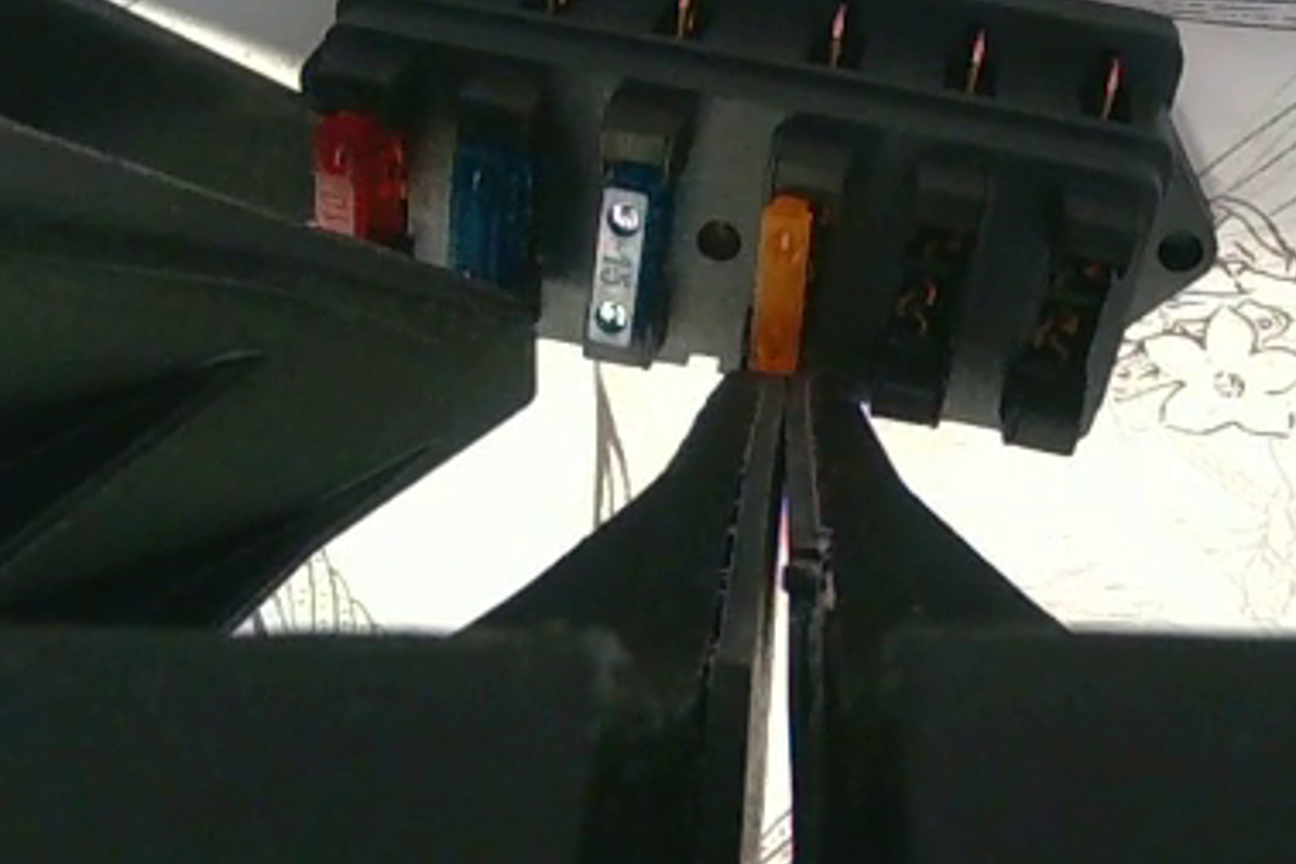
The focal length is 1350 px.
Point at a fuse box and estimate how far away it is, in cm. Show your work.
Location: (906, 183)
Edges: (307, 71), (1211, 254)
Span in the image = sqrt((1211 - 307)**2 + (254 - 71)**2) = 922 px
True span ~ 10.6 cm
Distance from the camera = focal length * true span / span in the image = 1350 * 10.6 / 922 = 15.5 cm
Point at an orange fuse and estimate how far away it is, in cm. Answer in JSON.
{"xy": [783, 234], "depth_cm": 13.8}
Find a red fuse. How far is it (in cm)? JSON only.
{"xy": [358, 149], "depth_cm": 14.0}
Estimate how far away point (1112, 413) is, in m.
0.18
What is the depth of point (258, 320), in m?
0.11
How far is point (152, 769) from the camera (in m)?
0.03
